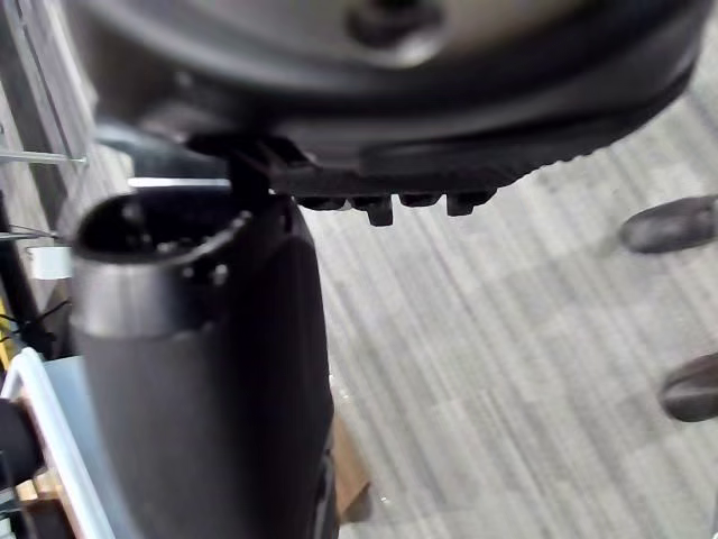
| point (137, 446) depth estimate | 0.04 meters |
| range to point (496, 371) | 0.72 meters |
| camera-to-point (583, 453) distance | 0.66 meters |
| point (378, 165) observed depth | 0.06 meters |
| deeper object, point (470, 252) vs point (218, 411) | point (470, 252) |
| point (440, 243) distance from viewpoint | 0.73 meters |
| estimated 3D distance, point (378, 165) to point (137, 446) | 0.05 meters |
